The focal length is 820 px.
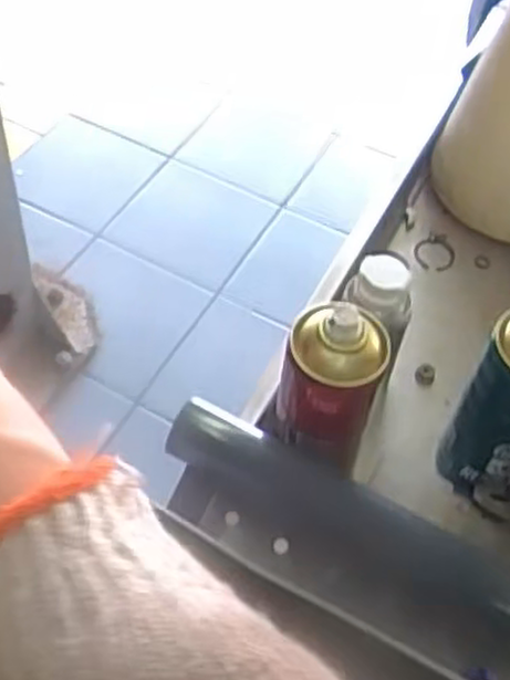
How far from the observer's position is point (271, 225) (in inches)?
72.86

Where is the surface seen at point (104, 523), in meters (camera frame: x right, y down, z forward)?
(-0.032, 0.039, 0.180)

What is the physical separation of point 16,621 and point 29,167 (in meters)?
1.80

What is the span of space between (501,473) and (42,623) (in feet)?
1.57

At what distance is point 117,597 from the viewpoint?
162 mm

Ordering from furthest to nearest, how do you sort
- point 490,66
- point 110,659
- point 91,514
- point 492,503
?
point 490,66 → point 492,503 → point 91,514 → point 110,659

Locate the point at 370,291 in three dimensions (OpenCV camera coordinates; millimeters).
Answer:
(83, -36, 586)

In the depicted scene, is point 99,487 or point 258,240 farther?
point 258,240

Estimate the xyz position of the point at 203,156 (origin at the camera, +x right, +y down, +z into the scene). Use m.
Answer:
(-0.154, -0.547, 2.369)

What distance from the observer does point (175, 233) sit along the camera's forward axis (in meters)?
1.81

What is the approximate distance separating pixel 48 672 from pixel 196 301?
1570mm

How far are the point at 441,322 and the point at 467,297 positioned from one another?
3.5 cm

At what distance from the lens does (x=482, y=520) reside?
589 mm

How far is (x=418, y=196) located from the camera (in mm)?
810

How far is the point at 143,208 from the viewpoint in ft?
6.00

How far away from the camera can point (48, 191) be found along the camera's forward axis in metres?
1.80

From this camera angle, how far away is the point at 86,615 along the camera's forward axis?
15.9 centimetres

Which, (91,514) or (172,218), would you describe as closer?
(91,514)

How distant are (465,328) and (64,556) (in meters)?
0.61

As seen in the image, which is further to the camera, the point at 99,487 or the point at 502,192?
the point at 502,192

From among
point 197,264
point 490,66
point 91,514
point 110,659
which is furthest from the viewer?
point 197,264

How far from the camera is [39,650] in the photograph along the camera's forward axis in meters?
0.16

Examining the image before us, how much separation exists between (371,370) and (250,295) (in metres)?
1.24
